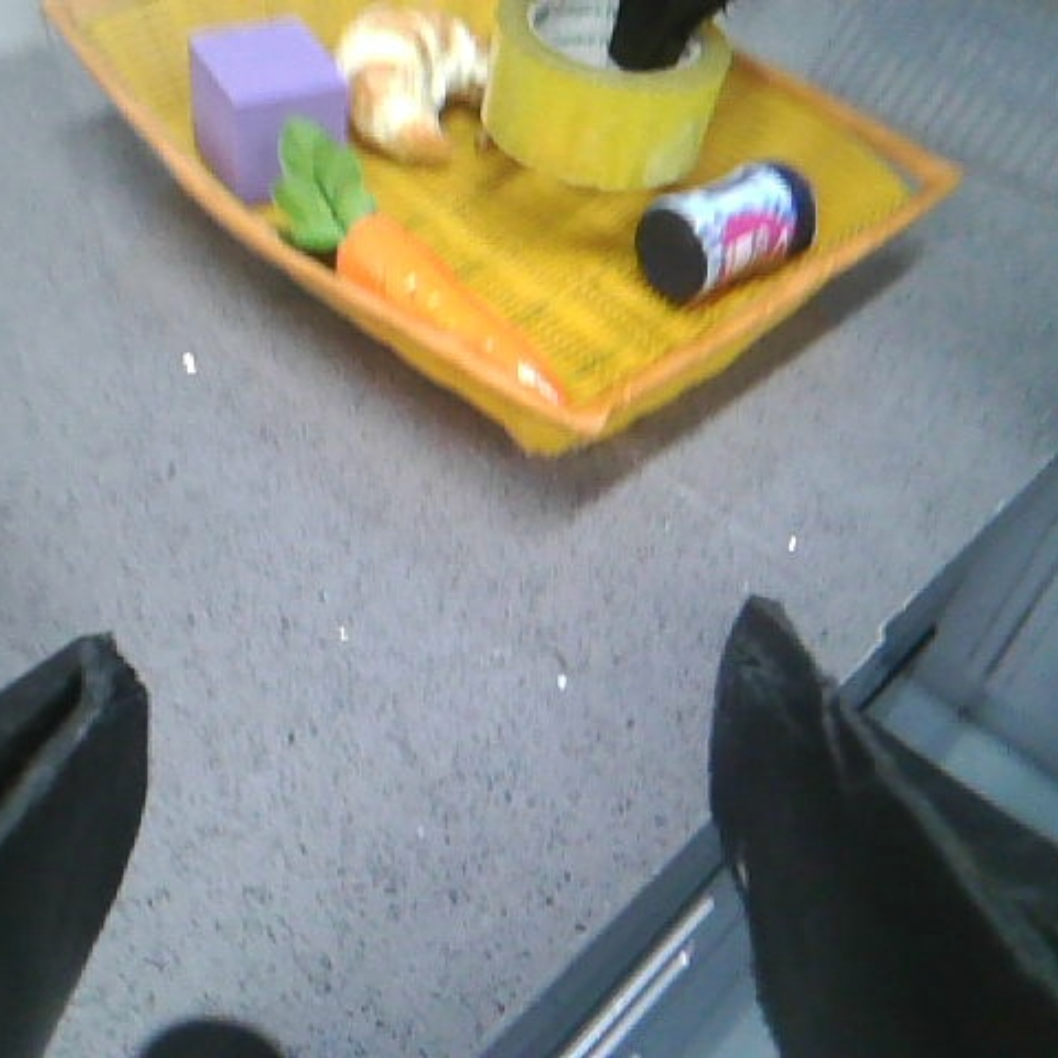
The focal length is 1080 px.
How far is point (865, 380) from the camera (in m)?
0.506
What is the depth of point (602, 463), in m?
0.458
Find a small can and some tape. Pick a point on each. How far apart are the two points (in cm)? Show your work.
Small can: pixel (728, 230), depth ~ 49.9 cm
Tape: pixel (587, 122), depth ~ 49.1 cm
Gap across the image ~ 8.1 cm
Depth gap = 49.9 - 49.1 = 0.8 cm
Distance = sqrt(gap across the image**2 + depth gap**2) = sqrt(8.1**2 + 0.8**2) = 8.1 cm
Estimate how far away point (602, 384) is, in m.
0.484
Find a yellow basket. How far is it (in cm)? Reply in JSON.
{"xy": [543, 247], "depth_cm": 55.8}
